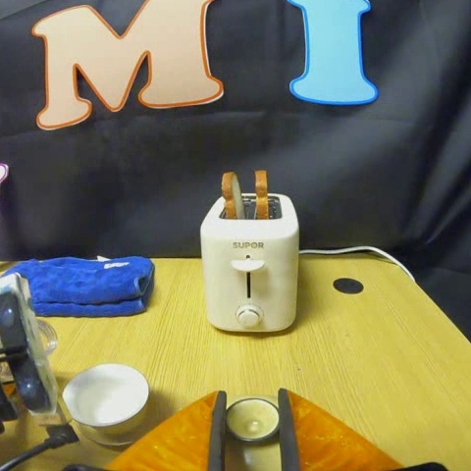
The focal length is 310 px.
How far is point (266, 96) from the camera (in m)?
0.511
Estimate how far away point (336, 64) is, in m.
0.460
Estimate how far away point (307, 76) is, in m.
0.481
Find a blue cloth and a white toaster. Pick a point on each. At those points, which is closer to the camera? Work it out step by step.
Blue cloth: pixel (80, 288), depth ~ 49.3 cm
White toaster: pixel (246, 244), depth ~ 36.9 cm
Compare the depths: 36.9 < 49.3
Closer: white toaster
